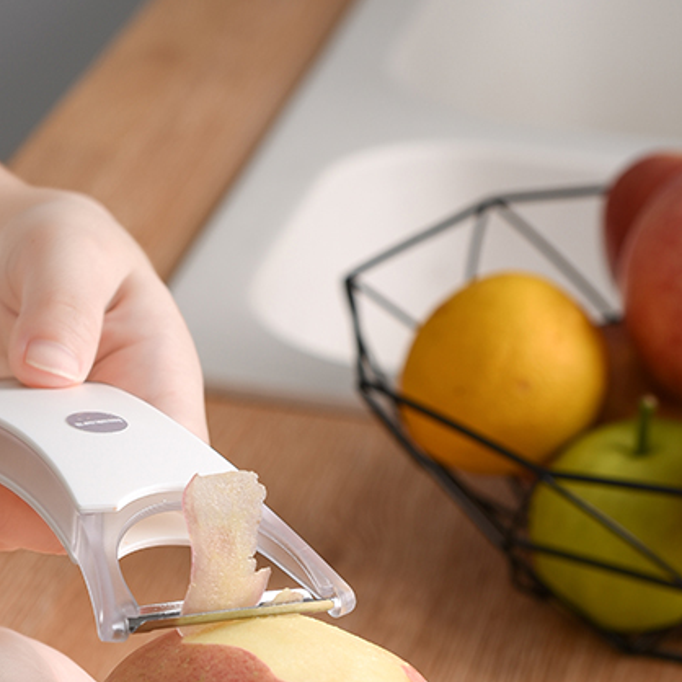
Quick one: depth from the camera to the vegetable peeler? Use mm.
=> around 466mm
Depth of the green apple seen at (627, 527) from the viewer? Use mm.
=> around 616mm
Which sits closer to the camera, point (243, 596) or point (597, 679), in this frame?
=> point (243, 596)
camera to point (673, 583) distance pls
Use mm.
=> around 604mm
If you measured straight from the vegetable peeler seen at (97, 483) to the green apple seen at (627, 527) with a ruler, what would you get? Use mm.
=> around 217mm
